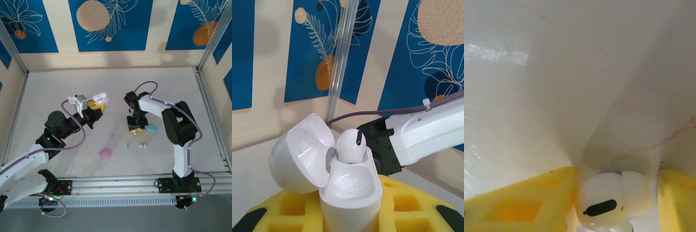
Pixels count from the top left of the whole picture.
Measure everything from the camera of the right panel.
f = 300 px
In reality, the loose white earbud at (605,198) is 2.1 cm wide.
